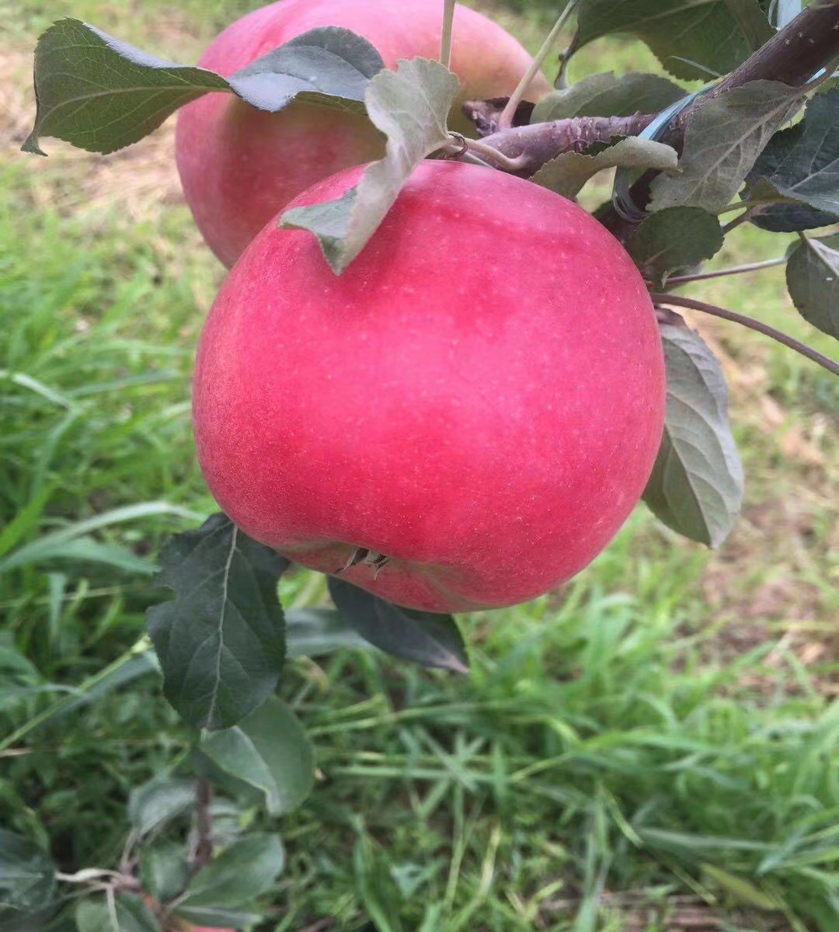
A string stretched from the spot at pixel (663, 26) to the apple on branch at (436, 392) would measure 123 mm.
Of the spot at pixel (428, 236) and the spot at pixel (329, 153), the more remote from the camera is the spot at pixel (329, 153).
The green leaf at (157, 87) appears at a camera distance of 291 mm.
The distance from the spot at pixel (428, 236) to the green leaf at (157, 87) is 69 mm.
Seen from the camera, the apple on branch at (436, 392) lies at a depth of 255 mm.
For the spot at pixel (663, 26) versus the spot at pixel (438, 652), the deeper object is the spot at pixel (438, 652).
